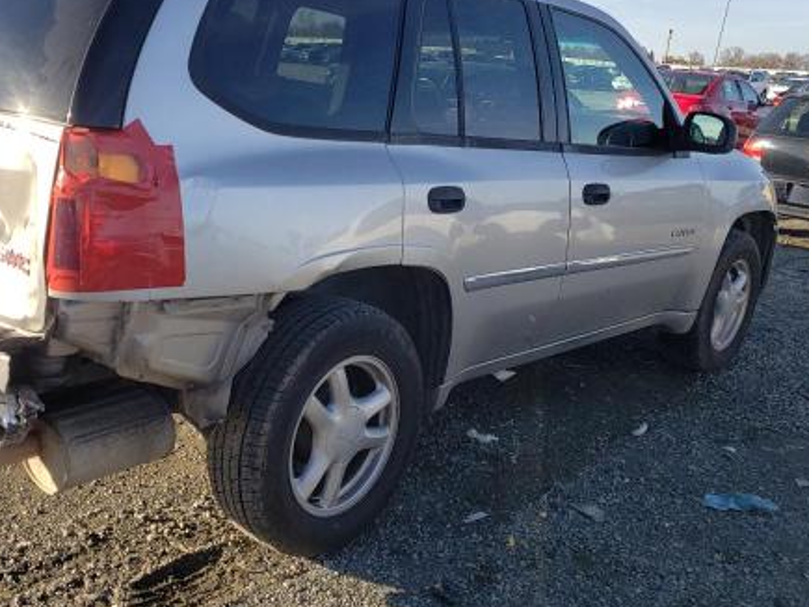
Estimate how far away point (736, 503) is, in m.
3.522
